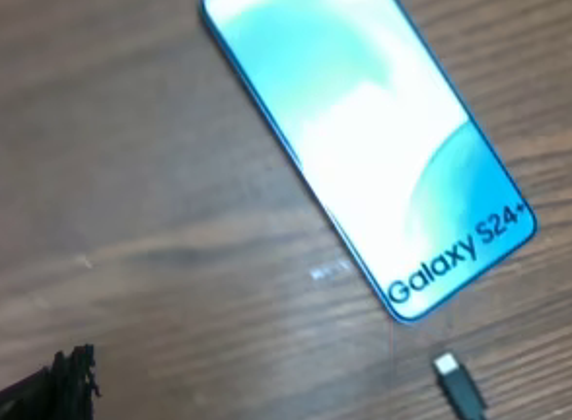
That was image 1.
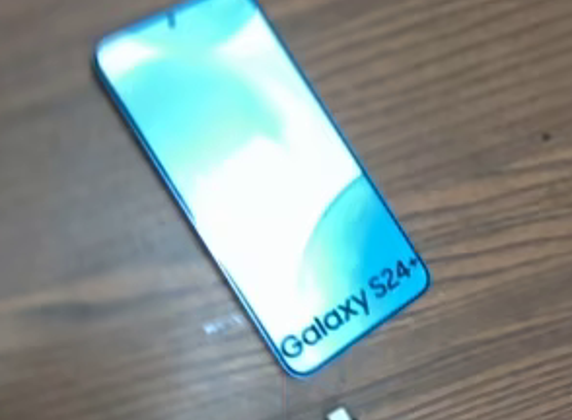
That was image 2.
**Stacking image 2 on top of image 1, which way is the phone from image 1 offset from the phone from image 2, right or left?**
right

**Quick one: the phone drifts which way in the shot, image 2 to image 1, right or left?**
right

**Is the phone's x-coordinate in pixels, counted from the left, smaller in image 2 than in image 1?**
yes

